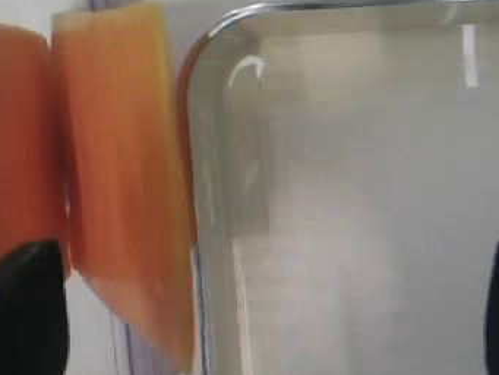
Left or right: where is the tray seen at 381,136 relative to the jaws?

right

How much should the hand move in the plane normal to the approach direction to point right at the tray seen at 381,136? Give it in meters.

0.037 meters right; 0.028 meters down

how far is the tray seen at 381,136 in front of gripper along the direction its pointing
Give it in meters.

0.118 meters

